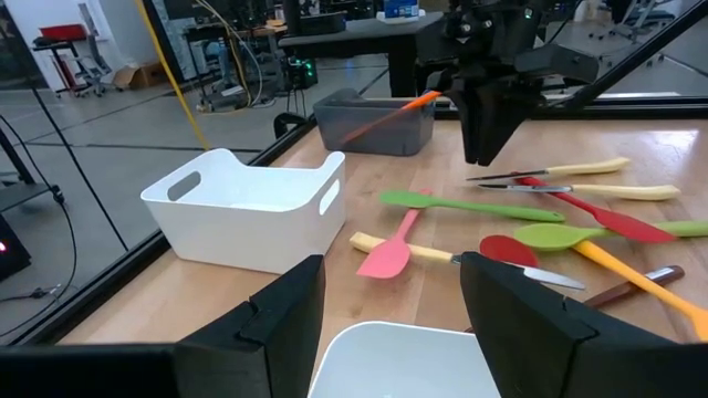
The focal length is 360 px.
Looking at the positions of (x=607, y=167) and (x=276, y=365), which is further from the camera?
(x=607, y=167)

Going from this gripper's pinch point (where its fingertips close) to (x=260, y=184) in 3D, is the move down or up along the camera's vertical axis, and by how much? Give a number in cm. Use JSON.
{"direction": "up", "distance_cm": 4.1}

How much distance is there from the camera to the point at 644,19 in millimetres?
3484

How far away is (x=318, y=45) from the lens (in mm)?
1040

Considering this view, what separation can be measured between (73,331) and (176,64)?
439.6 centimetres

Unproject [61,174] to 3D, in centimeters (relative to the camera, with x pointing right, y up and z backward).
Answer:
(-236.9, 22.6, -284.1)

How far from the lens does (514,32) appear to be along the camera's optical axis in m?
0.28

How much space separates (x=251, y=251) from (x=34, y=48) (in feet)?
17.43

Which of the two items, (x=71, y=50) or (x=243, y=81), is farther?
(x=71, y=50)

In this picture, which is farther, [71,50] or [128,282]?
[71,50]

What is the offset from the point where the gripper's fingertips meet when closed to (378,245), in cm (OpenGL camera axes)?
(1.1, -2.2, -22.7)

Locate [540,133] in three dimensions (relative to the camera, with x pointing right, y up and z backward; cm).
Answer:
(30.7, 11.6, -59.6)

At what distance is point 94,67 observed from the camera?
14.806ft

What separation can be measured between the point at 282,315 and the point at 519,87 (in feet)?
1.01

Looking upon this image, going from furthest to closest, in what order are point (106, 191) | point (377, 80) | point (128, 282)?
point (377, 80) > point (106, 191) > point (128, 282)

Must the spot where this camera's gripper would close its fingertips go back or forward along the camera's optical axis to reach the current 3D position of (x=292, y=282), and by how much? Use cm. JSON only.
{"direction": "back", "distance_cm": 2.6}

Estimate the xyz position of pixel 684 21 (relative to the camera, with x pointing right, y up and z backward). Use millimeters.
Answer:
(493, 272, -536)

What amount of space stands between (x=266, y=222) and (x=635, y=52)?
0.65 meters

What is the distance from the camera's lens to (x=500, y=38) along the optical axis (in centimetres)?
28.5

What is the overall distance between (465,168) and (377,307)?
11.30 inches

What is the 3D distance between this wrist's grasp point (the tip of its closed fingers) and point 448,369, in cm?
11.2

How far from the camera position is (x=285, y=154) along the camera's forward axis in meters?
0.63

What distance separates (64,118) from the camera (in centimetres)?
420.5

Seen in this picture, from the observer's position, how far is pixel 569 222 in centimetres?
37.3

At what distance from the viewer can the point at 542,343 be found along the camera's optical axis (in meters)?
0.07

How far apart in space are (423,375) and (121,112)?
5087mm

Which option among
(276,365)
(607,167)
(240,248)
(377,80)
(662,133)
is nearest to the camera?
(276,365)
